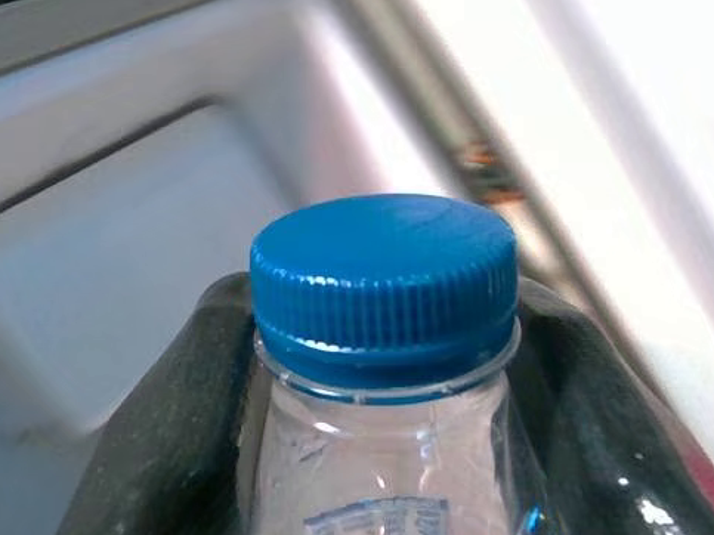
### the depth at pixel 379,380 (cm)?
The camera is 6.3 cm from pixel 379,380.

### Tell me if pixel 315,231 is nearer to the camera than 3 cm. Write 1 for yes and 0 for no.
0

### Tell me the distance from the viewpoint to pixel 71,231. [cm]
It's 27.7 cm away.

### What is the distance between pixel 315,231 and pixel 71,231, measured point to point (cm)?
roughly 24.4 cm

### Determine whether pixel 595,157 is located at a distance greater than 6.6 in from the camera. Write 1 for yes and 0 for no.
1

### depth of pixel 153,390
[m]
Looks like 0.065 m.

